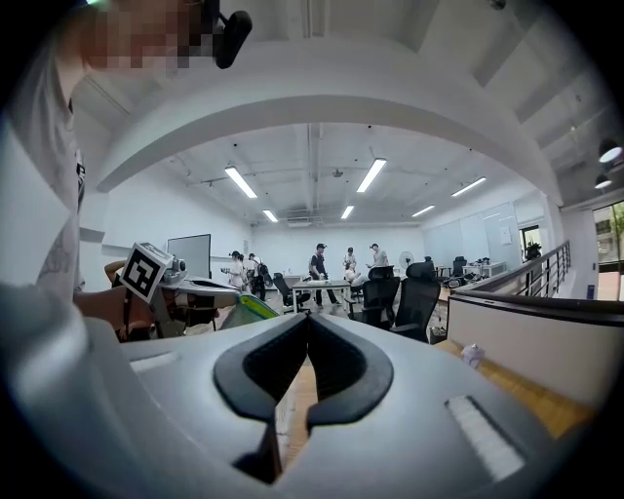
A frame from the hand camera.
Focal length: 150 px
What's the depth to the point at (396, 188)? ~453.2 cm
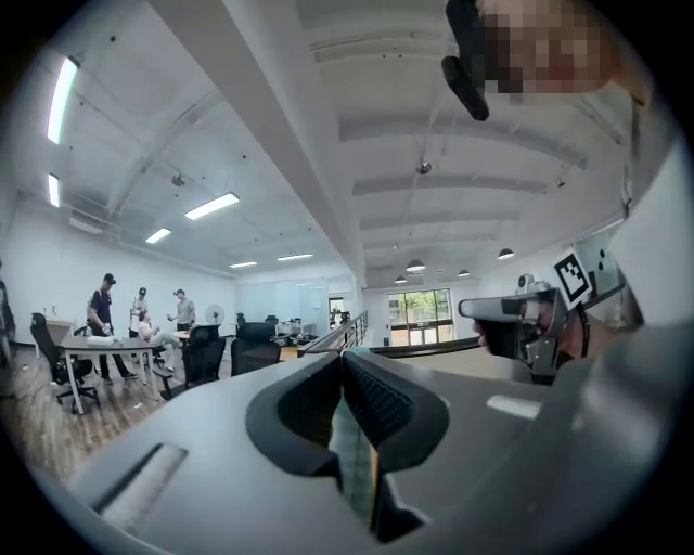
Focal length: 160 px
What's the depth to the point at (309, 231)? ~505.8 cm
